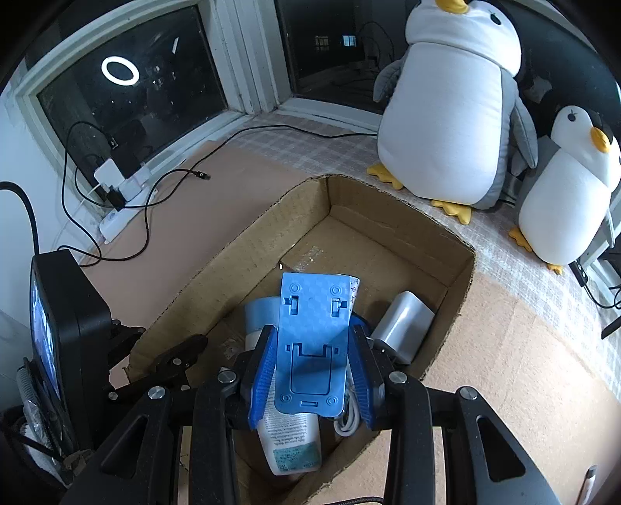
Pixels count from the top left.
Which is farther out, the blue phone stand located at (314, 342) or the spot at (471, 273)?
spot at (471, 273)
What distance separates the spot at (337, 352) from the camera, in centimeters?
11.3
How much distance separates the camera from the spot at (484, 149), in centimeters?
17.6
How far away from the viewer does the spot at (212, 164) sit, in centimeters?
37.2
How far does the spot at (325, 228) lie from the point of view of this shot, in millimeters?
258
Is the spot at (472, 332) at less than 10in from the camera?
yes
